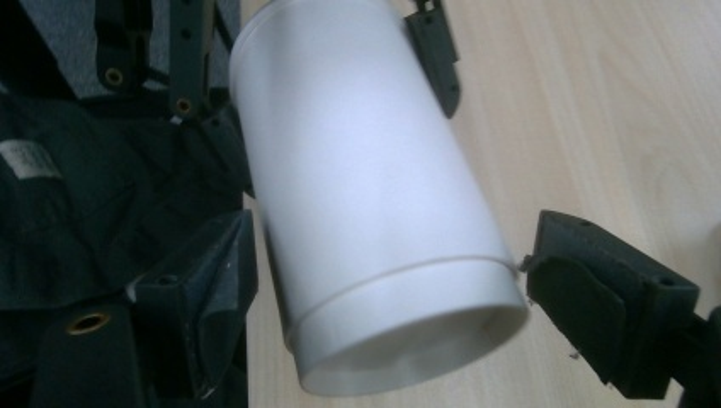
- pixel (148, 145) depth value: 12 in
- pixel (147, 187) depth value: 11 in
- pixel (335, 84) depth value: 4 in
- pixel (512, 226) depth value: 8 in
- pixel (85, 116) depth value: 12 in
